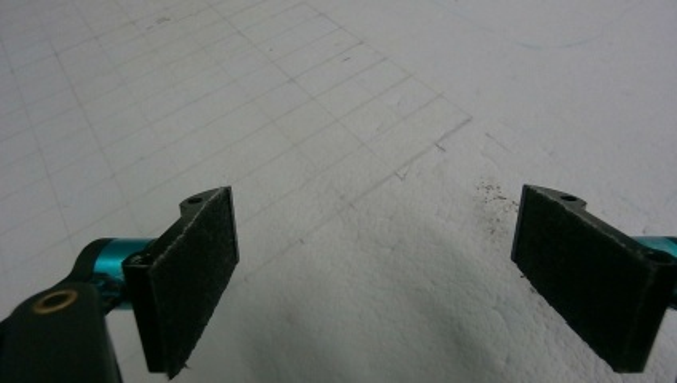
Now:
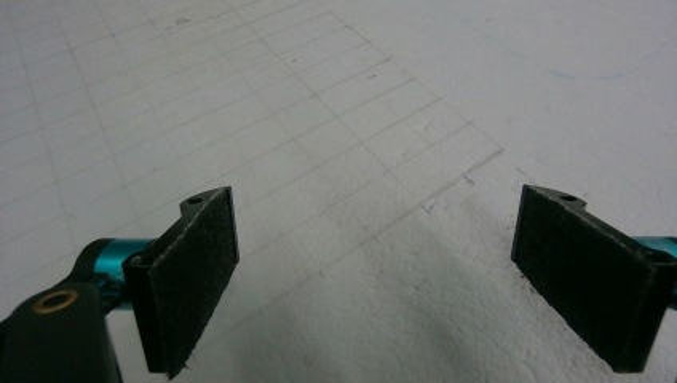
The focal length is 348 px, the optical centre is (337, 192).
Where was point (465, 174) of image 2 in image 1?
[436, 143]
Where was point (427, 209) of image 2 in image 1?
[401, 176]
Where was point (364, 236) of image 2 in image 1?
[342, 205]
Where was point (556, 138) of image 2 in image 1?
[523, 103]
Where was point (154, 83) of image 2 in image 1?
[137, 79]
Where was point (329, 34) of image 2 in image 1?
[304, 22]
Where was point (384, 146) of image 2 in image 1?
[358, 121]
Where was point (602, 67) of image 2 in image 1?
[566, 36]
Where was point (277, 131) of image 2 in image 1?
[256, 115]
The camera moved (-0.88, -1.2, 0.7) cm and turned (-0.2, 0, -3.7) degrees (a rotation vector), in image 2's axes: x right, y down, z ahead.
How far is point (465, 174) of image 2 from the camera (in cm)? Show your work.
In image 1: (436, 143)
Lens distortion: small
Without the rotation = (436, 143) rotated by (0.2, 0, 3.7) degrees = (439, 148)
Shift in x = 439 - 465 = -26 px
Pixels from centre = 439 - 337 = 102 px
Depth = (focal length * move right - pixels from centre * move ahead) / shift = (348 * (-0.88) - 102 * 0.7) / (-26) = (-306.24 - 71.4) / (-26) = -377.64 / (-26) = 14.5 cm
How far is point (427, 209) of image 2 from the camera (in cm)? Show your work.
In image 1: (401, 176)
Lens distortion: small
Without the rotation = (401, 176) rotated by (0.2, 0, 3.7) degrees = (402, 179)
Shift in y = 179 - 209 = -30 px
Pixels from centre = 179 - 192 = -13 px
Depth = (focal length * move down - pixels from centre * move ahead) / shift = (348 * (-1.2) - (-13) * 0.7) / (-30) = (-417.6 - (-9.1)) / (-30) = -408.5 / (-30) = 13.6 cm
